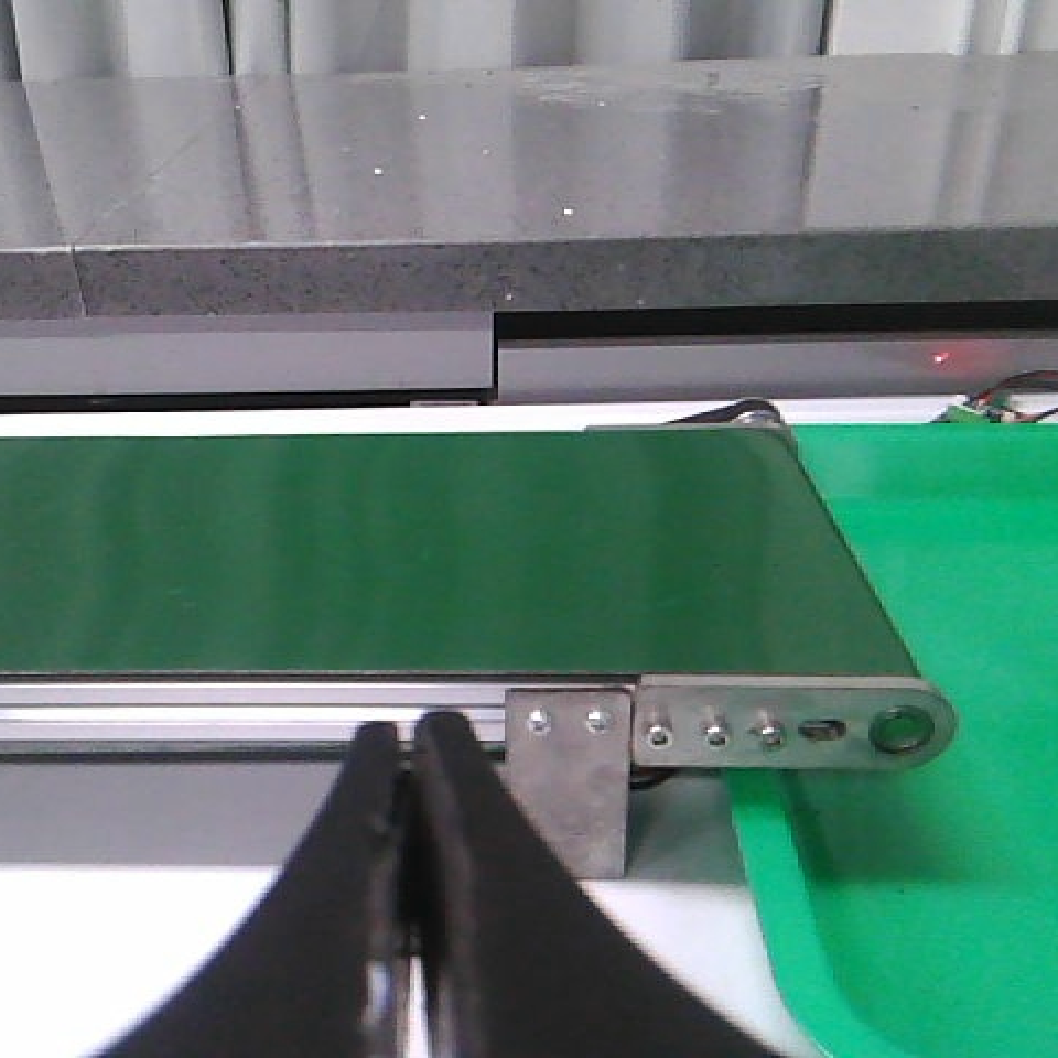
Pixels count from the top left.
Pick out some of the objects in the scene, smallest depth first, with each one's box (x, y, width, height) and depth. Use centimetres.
metal bracket: [633, 674, 324, 97], 28.3 cm
metal bracket: [505, 688, 128, 189], 29.5 cm

